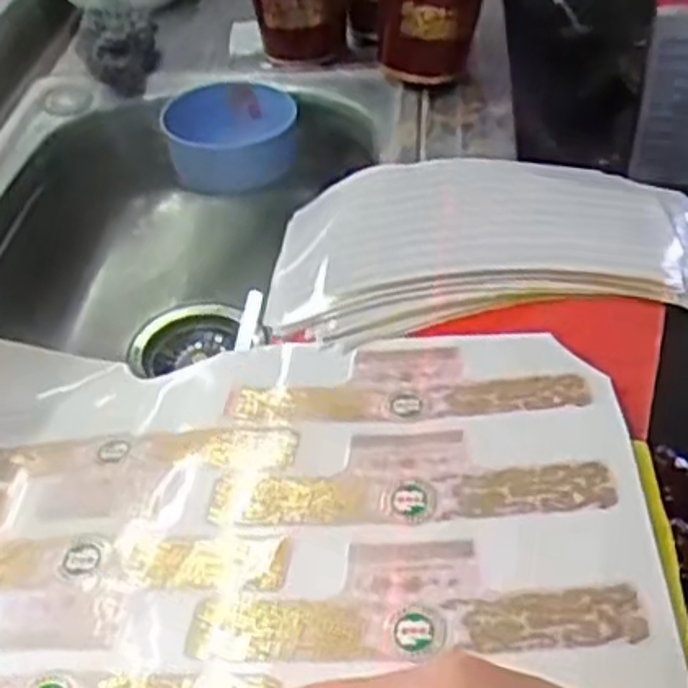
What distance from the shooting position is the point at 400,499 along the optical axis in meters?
0.448

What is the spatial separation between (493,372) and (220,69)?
448mm

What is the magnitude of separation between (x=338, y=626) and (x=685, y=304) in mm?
293

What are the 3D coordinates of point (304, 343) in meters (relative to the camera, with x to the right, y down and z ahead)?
(-0.023, -0.001, 0.546)

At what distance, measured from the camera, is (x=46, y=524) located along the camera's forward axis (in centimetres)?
45.9

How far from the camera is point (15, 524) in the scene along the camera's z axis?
0.461 metres

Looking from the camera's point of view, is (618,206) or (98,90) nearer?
(618,206)

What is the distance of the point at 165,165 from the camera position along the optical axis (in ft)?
2.608

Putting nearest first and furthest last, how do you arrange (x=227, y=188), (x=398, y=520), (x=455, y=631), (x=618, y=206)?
(x=455, y=631) < (x=398, y=520) < (x=618, y=206) < (x=227, y=188)

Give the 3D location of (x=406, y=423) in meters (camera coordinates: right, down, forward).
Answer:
(0.032, 0.041, 0.490)

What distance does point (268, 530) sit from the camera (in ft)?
1.455

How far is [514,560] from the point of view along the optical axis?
0.419m

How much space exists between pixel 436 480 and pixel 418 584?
5.7 cm

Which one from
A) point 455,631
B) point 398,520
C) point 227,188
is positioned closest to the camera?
point 455,631

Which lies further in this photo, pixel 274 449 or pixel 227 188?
pixel 227 188

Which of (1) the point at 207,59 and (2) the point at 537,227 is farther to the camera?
(1) the point at 207,59

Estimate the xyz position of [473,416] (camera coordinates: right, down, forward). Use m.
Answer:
(0.067, 0.037, 0.488)

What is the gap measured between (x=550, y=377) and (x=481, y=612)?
5.92 inches

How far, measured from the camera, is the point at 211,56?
2.769ft

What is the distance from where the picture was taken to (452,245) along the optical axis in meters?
0.604

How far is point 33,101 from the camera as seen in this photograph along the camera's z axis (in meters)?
0.812

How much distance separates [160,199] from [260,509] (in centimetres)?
41.9

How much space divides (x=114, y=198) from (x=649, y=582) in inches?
22.70
